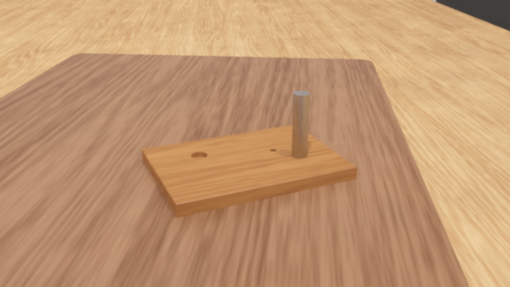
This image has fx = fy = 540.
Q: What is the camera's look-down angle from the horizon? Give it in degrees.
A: 23
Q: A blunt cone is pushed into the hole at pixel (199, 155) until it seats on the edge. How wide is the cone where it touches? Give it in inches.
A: 0.4
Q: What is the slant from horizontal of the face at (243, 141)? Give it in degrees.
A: 0
